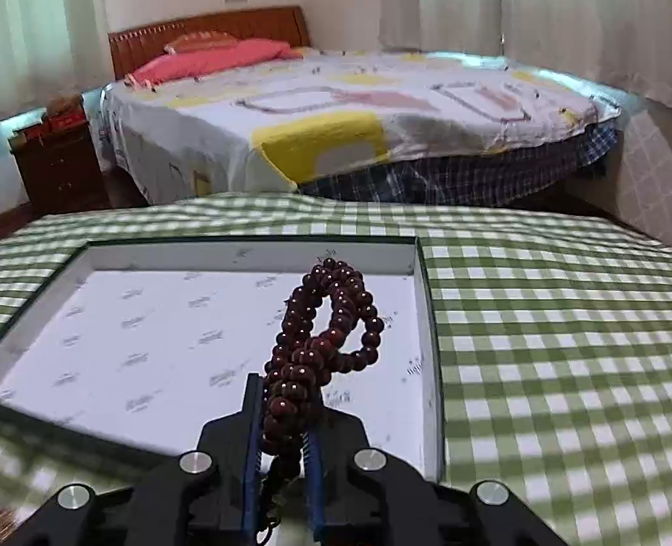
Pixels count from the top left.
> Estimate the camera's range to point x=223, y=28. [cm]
About 220.6 cm.
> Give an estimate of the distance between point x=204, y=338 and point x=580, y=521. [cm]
About 27.8 cm.
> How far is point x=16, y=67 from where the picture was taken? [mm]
About 1470 mm.
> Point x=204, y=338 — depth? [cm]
About 27.9 cm.
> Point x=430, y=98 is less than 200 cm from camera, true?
Yes.
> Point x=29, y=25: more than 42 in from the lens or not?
Yes.
